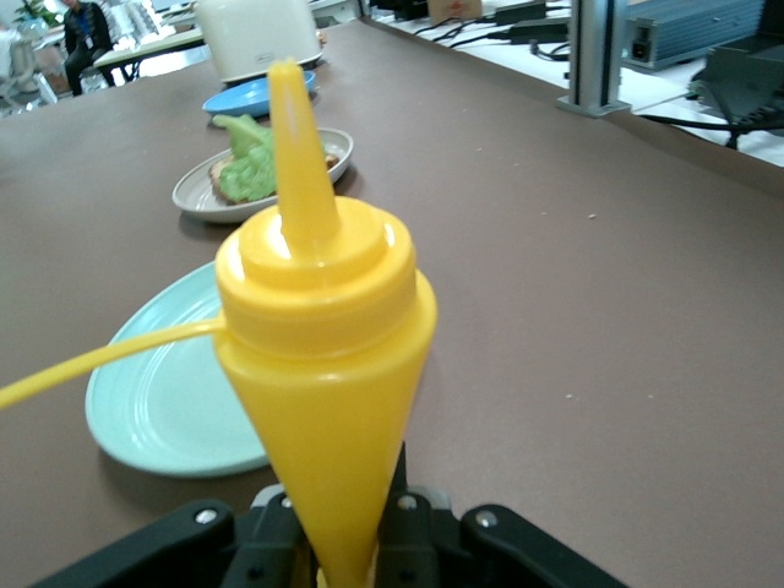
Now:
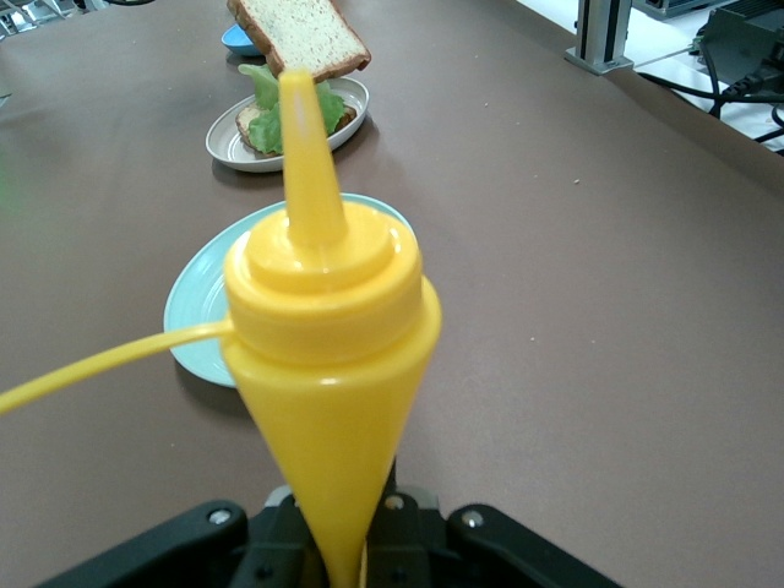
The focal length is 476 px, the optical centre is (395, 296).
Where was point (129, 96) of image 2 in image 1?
[103, 160]
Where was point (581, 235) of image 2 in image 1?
[607, 272]
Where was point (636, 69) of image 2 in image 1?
[635, 112]
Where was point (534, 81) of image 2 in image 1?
[528, 127]
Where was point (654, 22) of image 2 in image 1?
[642, 75]
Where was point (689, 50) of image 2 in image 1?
[685, 96]
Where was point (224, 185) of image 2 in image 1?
[189, 238]
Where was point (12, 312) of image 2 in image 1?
out of view
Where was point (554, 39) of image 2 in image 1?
[543, 93]
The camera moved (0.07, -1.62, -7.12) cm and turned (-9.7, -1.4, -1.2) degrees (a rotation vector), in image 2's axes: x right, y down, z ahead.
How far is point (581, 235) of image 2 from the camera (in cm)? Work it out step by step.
Same point in image 1: (607, 272)
Lens distortion: small
Corrected for the turn = (607, 272) rotated by (9.7, 1.4, 1.2) degrees = (627, 194)
Disparity in x = 627 - 581 = 46 px
Pixels from centre = 627 - 395 = 232 px
Depth = (focal length · move right - pixels from centre · move ahead) / disparity = (476 · 0.07 - 232 · (-7.12)) / 46 = (33.32 - (-1651.84)) / 46 = 1685.16 / 46 = 36.6 cm
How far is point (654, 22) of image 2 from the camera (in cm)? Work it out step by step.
Same point in image 1: (642, 75)
Lens distortion: small
Corrected for the turn = (642, 75) rotated by (9.7, 1.4, 1.2) degrees = (689, -30)
Disparity in y = -30 - 22 = -52 px
Pixels from centre = -30 - 296 = -326 px
Depth = (focal length · move down - pixels from centre · move ahead) / disparity = (476 · (-1.62) - (-326) · (-7.12)) / (-52) = (-771.12 - 2321.12) / (-52) = -3092.24 / (-52) = 59.5 cm
